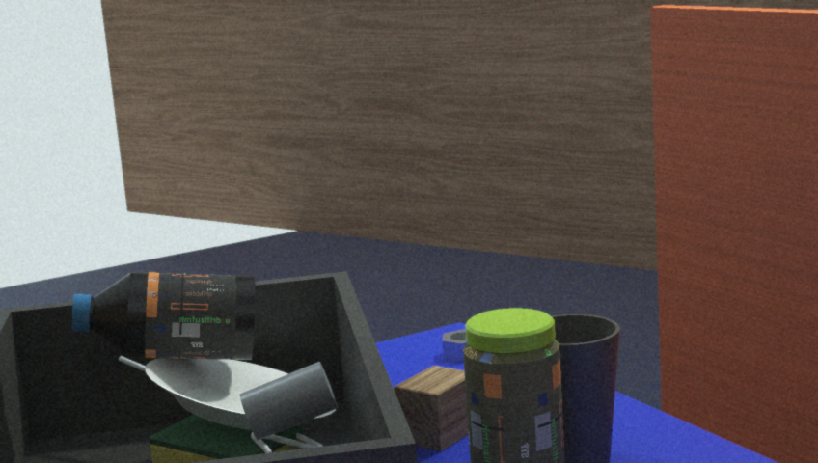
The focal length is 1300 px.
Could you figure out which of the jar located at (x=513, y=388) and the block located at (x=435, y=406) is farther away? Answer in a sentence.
Comparing the block located at (x=435, y=406) and the jar located at (x=513, y=388), the more distant object is the block.
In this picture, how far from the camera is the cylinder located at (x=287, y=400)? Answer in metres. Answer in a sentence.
Relative to the camera, the cylinder located at (x=287, y=400) sits at a depth of 0.911 metres.
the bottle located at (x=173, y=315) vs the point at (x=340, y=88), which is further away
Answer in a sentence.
Of the pair the bottle located at (x=173, y=315) and the point at (x=340, y=88), the one farther out is the point at (x=340, y=88).
